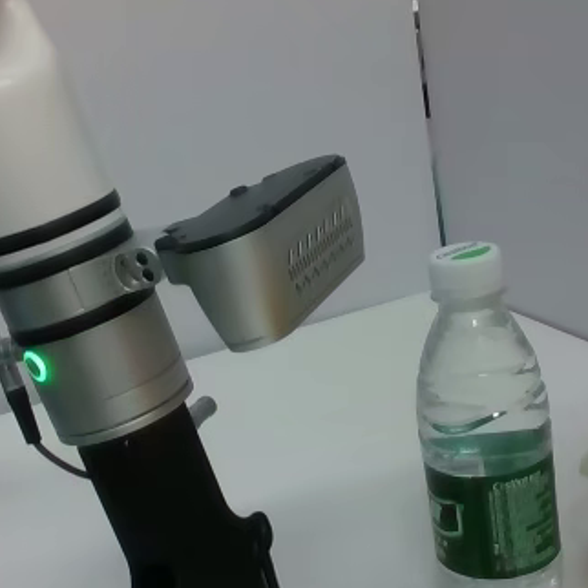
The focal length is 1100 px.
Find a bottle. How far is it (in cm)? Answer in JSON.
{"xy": [483, 406], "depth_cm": 48.1}
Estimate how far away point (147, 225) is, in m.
0.908
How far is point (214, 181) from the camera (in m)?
0.915
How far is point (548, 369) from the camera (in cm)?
80.1
